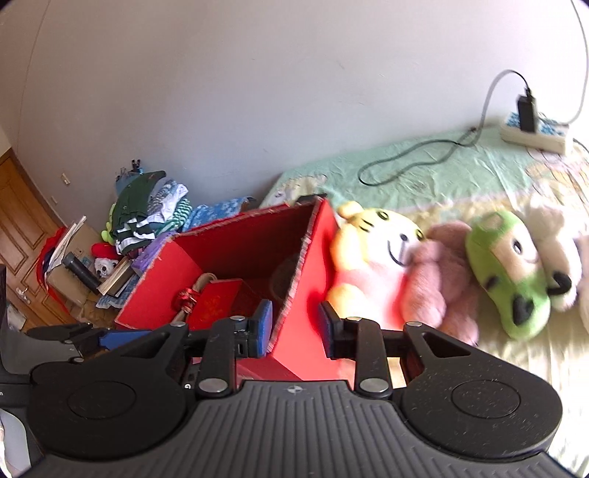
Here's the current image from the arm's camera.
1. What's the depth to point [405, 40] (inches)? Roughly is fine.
17 in
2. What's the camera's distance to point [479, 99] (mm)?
455 mm
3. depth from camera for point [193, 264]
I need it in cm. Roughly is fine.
48 cm
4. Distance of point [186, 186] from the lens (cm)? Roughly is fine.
96 cm
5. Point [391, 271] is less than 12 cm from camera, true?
No
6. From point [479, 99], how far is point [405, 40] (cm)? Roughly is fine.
21 cm
